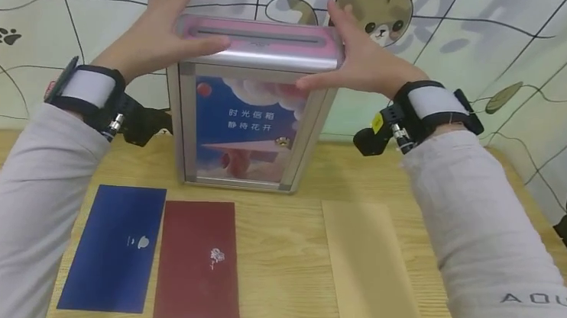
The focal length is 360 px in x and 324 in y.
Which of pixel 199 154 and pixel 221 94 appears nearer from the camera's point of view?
pixel 221 94

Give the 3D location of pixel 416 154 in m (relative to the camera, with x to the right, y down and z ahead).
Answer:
(0.114, -0.003, 0.340)

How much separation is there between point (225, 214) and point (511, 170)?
537 mm

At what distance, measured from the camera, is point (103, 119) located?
295 millimetres

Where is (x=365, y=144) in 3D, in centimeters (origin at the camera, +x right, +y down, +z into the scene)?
(8.4, -1.6, 39.9)

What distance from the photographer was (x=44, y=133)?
0.814 feet

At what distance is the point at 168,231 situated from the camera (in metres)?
0.51

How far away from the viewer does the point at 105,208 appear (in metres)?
0.52

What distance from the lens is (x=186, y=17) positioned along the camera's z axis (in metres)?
0.42

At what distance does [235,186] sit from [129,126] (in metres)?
0.28

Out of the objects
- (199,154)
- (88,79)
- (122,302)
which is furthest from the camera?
(199,154)

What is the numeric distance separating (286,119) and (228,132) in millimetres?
79

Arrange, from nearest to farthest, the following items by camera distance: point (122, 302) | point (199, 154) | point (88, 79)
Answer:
point (88, 79) < point (122, 302) < point (199, 154)

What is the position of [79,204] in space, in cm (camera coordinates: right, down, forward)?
(-16.4, 4.0, 27.0)

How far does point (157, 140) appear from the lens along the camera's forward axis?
2.127 feet

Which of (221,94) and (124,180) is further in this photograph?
(124,180)

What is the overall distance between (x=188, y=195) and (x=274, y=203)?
0.14 metres

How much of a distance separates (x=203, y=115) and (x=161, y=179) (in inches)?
7.02

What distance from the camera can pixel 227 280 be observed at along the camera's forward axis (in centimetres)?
47.4

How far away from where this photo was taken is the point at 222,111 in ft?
1.50

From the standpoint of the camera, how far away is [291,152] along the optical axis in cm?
51.6

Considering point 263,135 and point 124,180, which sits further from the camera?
point 124,180

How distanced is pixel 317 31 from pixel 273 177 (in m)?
0.23
